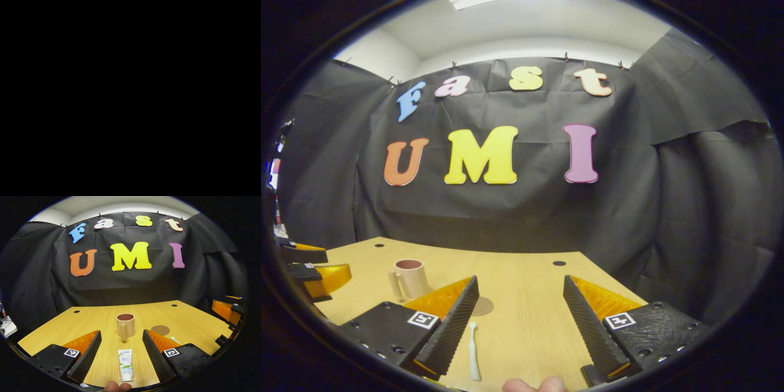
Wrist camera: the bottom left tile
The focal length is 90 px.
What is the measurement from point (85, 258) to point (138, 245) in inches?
19.58

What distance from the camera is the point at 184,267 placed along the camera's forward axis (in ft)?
2.233

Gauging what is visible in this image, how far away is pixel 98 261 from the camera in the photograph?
0.677 m

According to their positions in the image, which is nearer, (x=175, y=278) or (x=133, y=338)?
(x=133, y=338)

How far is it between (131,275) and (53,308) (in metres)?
0.854

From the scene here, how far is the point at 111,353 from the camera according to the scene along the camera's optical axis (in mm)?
206

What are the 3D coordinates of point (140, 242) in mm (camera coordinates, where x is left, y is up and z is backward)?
(-103, 526, -658)

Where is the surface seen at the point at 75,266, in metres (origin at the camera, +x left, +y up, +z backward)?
(0.513, 0.298, -0.666)

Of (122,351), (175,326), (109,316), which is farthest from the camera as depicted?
(109,316)

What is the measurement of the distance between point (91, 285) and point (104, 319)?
0.413 meters

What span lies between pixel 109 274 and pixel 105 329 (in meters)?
0.520

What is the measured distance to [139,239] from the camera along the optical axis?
0.654m

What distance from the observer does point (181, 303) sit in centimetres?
63.1

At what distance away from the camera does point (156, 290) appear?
73.6 cm

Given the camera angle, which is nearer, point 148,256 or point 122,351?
point 122,351

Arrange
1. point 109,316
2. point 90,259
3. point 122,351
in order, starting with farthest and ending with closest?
point 90,259 > point 109,316 > point 122,351

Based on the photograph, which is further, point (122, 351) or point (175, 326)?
point (175, 326)

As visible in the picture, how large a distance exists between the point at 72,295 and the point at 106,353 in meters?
0.715

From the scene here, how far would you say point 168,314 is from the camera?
463mm

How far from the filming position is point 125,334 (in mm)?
255

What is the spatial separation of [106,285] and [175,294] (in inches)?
24.64

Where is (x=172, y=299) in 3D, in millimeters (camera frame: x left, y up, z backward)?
(-391, -53, -746)

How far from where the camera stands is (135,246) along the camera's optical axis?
0.664 metres
